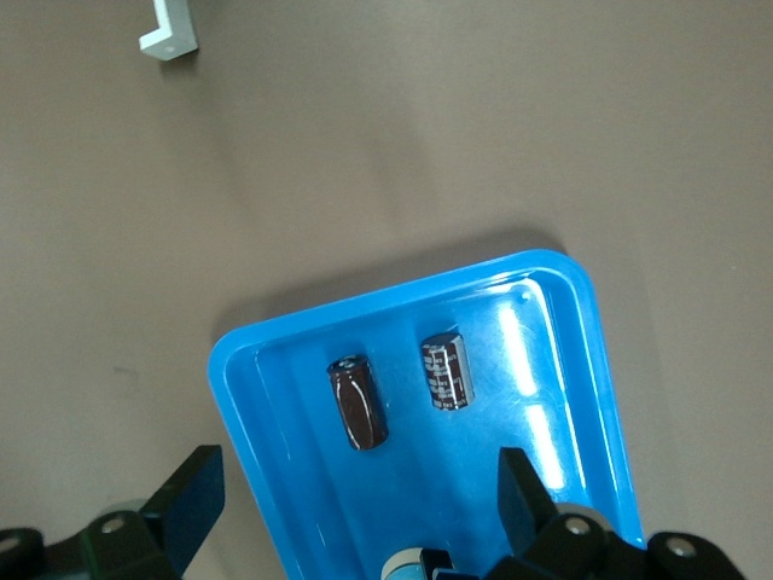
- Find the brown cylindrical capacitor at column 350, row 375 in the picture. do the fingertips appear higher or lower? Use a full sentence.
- The fingertips are lower in the picture.
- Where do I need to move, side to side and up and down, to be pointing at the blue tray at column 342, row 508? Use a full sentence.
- Aligning the claw with the blue tray in the gripper's own frame takes 1.1 inches left and 5.0 inches down.
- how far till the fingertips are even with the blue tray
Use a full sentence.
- Projected onto the approach axis, the distance from the fingertips to the blue tray comes to 7.8 inches.
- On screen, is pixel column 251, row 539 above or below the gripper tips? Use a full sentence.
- In the 2D image, pixel column 251, row 539 is below the gripper tips.
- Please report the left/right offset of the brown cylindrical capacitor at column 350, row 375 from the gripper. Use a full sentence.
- The lateral offset of the brown cylindrical capacitor at column 350, row 375 from the gripper fingertips is 0.7 inches left.
